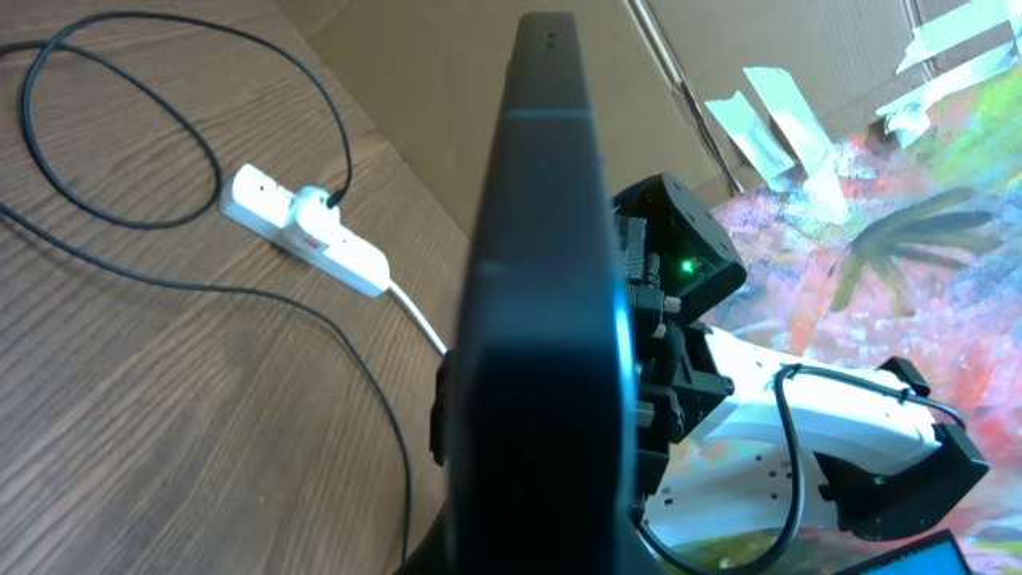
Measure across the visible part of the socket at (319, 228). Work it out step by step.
Physical span ≈ 19.5 cm
Edges: (232, 179), (388, 267)
Apparent span = √((388 − 232)² + (267 − 179)²) = 179 px
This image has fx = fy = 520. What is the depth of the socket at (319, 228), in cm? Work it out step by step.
Distance = focal length × physical span / apparent span = 520 × 19.5 / 179 = 56.6 cm
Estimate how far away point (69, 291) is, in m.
0.36
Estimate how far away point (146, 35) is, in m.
0.52
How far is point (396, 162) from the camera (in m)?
0.86
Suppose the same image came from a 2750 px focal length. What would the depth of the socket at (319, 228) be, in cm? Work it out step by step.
Distance = focal length × physical span / apparent span = 2750 × 19.5 / 179 = 299.6 cm
